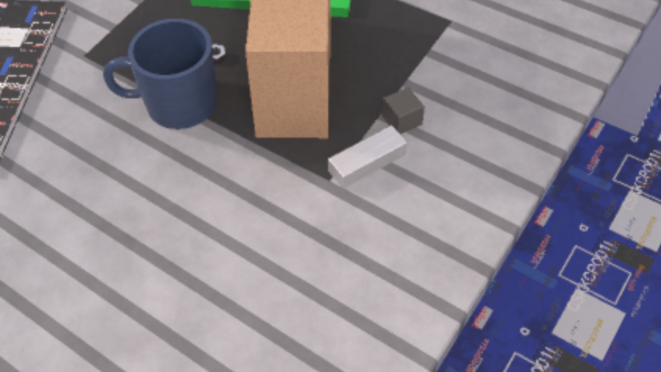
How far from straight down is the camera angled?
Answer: 35°
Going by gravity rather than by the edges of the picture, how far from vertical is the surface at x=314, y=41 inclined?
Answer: 90°
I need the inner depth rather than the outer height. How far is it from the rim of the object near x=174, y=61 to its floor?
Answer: 7 cm
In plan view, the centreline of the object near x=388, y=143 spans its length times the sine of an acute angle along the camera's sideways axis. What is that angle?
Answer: 57°
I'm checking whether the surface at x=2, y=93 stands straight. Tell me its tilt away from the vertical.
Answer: 90°
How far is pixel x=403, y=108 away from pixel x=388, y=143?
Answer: 4 cm
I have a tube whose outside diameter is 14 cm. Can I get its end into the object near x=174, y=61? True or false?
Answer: false
